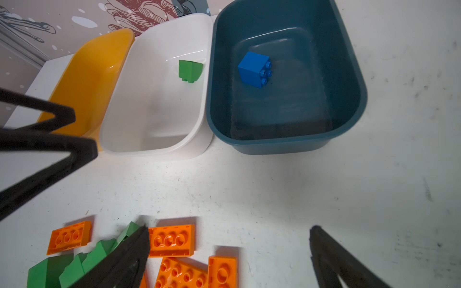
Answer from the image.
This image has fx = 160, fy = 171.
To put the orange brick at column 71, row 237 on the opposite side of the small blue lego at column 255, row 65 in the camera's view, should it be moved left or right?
Right
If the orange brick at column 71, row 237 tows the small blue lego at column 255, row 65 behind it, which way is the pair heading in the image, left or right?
Left
